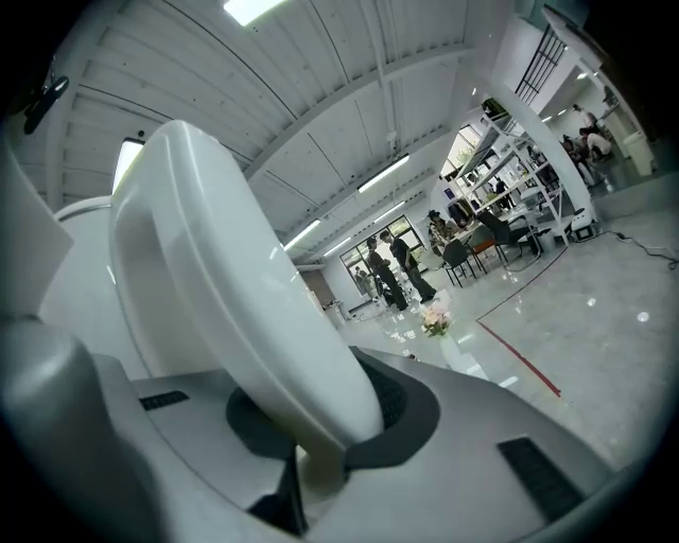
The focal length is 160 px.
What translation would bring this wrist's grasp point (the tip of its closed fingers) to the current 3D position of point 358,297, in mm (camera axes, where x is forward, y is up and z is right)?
(5646, -995, 639)

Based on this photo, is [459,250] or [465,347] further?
[459,250]

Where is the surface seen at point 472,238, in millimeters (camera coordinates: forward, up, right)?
(2372, 545, 2351)

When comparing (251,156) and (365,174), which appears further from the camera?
(365,174)

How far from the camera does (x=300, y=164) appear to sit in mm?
2255

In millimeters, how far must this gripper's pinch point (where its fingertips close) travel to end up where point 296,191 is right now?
3183

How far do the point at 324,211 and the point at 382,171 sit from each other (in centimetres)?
158.7

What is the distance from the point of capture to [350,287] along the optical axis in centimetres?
582.5

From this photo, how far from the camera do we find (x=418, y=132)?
2590 millimetres

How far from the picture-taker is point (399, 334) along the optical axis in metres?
2.560

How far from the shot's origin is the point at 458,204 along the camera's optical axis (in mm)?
5523

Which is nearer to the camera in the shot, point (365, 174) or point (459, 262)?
point (459, 262)

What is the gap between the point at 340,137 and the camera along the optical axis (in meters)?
2.069

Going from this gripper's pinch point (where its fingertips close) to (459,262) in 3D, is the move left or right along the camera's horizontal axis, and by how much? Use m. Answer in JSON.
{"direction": "right", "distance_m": 2.206}

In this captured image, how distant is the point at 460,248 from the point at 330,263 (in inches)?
170.81

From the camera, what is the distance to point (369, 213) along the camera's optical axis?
522.0 centimetres

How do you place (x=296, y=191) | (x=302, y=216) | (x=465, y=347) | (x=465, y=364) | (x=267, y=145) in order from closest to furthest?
(x=465, y=364), (x=465, y=347), (x=267, y=145), (x=296, y=191), (x=302, y=216)

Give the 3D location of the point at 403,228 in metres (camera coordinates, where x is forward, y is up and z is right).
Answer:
(5.574, 1.470, 2.306)

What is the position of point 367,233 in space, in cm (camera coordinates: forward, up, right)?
(561.4, 124.3, 96.1)

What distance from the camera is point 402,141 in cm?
273.9

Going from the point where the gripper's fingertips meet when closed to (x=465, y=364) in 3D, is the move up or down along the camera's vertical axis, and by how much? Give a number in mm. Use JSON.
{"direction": "down", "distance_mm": 421}

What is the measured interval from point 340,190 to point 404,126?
6.212ft

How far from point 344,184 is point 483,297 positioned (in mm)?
3345

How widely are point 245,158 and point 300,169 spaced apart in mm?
922

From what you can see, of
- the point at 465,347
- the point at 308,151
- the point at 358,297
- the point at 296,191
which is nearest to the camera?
the point at 465,347

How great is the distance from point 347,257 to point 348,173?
3234 millimetres

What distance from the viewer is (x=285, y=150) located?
1.635 m
